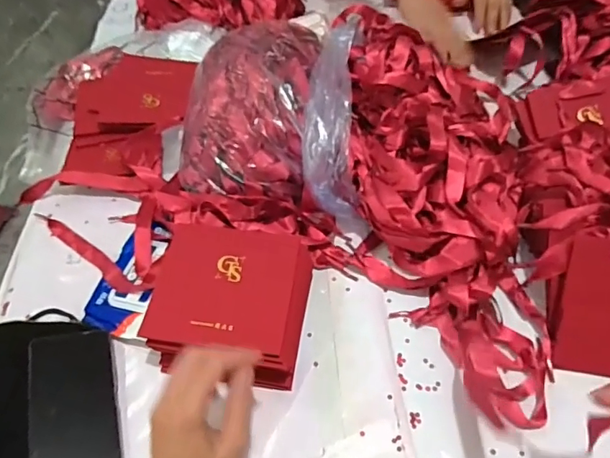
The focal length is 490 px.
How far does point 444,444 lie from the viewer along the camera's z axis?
46.2cm

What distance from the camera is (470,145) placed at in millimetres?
611

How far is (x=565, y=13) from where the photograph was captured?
74.0 centimetres

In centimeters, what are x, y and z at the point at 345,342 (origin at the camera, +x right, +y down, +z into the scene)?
(4.4, 12.3, 52.8)

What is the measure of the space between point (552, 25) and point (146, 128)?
2.057ft

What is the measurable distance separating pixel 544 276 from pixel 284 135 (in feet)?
1.085

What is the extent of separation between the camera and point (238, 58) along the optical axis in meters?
0.619

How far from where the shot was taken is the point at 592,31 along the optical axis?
718 mm

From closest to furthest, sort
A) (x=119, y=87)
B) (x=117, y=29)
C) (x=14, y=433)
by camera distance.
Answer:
(x=14, y=433) < (x=119, y=87) < (x=117, y=29)

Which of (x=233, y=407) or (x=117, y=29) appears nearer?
(x=233, y=407)

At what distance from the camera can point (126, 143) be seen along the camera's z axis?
66.7 centimetres

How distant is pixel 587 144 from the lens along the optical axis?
56.9 centimetres

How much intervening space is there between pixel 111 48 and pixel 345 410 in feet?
2.259

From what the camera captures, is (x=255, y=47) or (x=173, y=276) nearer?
(x=173, y=276)

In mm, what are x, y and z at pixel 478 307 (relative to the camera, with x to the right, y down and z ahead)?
(186, 85, 525)

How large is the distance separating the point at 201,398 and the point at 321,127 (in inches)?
13.25

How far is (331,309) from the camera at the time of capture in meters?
0.552

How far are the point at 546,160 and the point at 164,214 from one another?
1.540 ft

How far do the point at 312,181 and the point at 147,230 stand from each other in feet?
0.694

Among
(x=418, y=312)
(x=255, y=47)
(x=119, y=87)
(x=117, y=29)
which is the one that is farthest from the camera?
(x=117, y=29)

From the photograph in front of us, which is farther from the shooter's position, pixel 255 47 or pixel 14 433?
pixel 255 47

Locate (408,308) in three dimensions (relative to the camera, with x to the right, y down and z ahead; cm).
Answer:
(11.7, 9.0, 55.0)

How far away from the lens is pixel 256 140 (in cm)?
58.7
